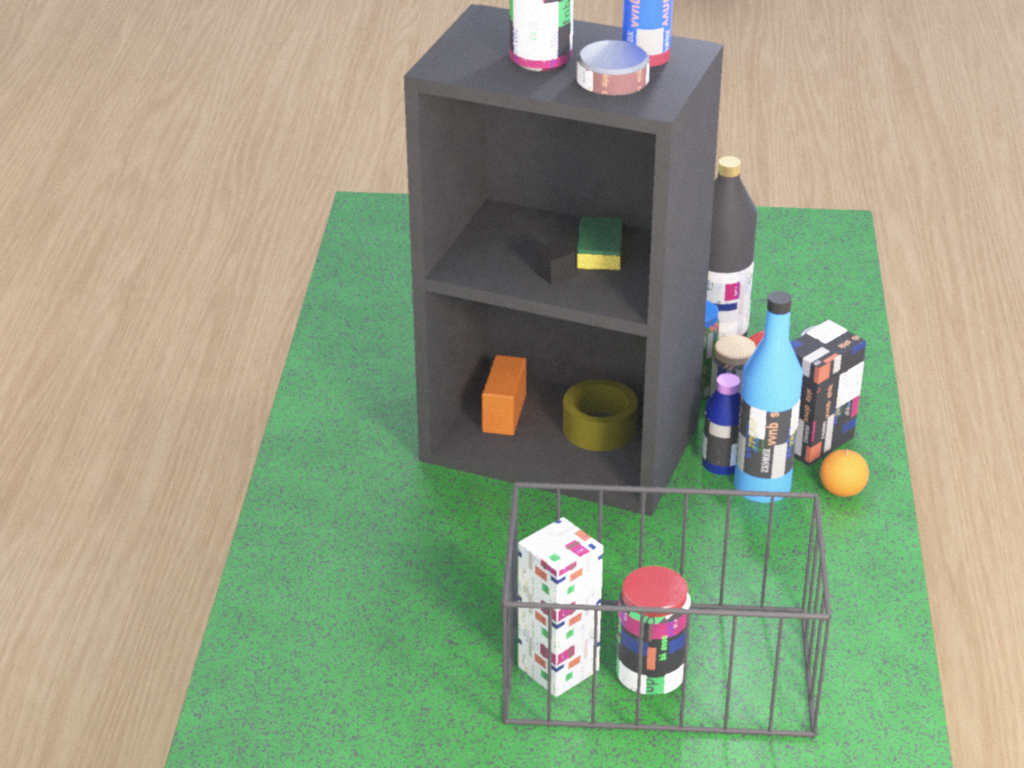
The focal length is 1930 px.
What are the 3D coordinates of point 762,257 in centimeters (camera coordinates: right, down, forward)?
(39.8, -20.1, 305.9)

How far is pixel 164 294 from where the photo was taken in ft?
13.48

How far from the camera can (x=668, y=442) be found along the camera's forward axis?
8.341 ft

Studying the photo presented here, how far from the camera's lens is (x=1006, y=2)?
17.311 ft

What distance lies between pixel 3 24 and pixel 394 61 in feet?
3.57

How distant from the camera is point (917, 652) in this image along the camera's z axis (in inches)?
91.78

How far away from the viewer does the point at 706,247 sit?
8.242ft

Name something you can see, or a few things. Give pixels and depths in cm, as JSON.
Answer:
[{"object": "block", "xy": [504, 395], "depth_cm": 261.9}, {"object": "box", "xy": [827, 389], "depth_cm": 256.7}]

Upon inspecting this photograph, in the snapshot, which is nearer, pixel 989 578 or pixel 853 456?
pixel 853 456

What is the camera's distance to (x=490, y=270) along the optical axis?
2.47 metres

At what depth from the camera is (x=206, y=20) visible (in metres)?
5.20

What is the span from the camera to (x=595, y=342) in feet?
8.82

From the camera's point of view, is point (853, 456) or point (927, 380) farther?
point (927, 380)

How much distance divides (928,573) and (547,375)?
0.98 metres

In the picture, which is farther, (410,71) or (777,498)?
(777,498)

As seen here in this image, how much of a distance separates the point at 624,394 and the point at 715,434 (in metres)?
0.15

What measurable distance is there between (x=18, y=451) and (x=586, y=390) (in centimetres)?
144.7

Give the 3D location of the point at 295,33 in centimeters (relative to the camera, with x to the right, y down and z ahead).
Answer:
(-57.7, -93.4, 513.5)
